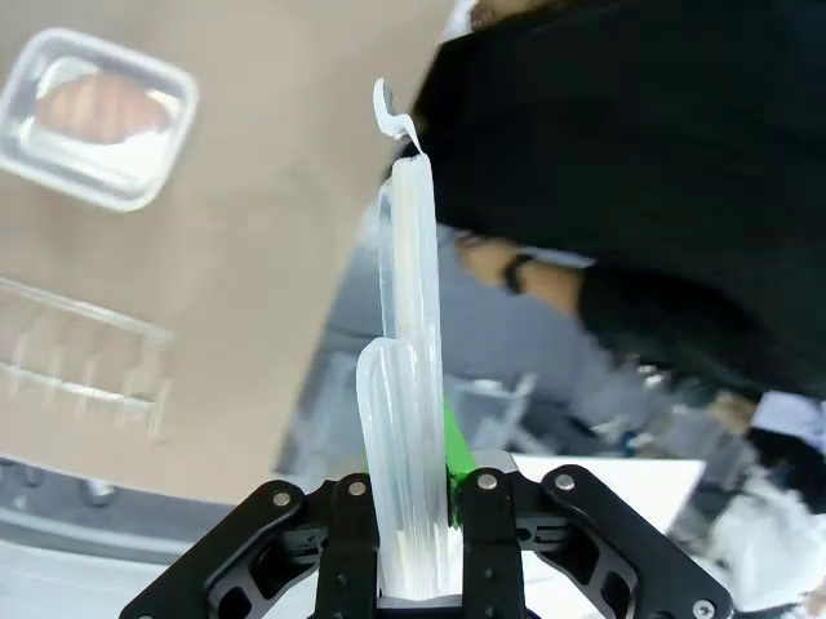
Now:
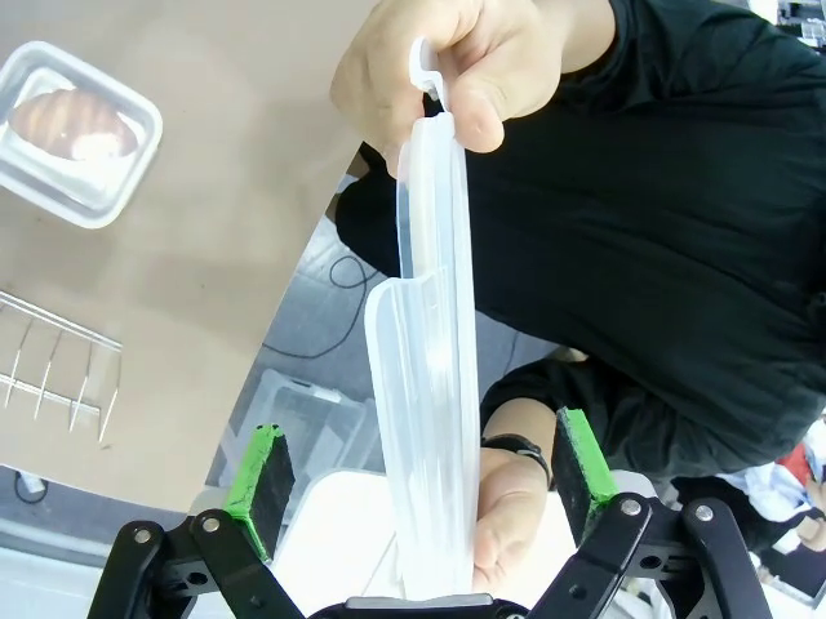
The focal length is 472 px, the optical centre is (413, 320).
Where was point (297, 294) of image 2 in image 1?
[360, 276]
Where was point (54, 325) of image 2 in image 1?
[98, 320]
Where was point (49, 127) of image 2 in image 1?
[76, 114]
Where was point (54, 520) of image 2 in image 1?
[122, 521]
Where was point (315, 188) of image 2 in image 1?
[368, 152]
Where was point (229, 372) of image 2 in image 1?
[289, 354]
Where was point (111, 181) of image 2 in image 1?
[146, 161]
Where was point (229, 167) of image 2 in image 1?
[272, 135]
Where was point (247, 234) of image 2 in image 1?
[298, 205]
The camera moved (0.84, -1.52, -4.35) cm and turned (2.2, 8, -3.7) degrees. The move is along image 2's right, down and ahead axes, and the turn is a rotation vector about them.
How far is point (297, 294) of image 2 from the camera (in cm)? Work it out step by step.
Same point in image 1: (360, 276)
Lens distortion: small
Corrected for the turn = (360, 276) rotated by (-2.2, -8, 3.7) degrees = (295, 288)
Shift in y = 288 - 294 = -6 px, too small to triangulate
Depth ≈ 151.5 cm
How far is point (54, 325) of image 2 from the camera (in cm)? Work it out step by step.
Same point in image 1: (98, 320)
Lens distortion: too large to triangulate
Depth ≈ 40.8 cm
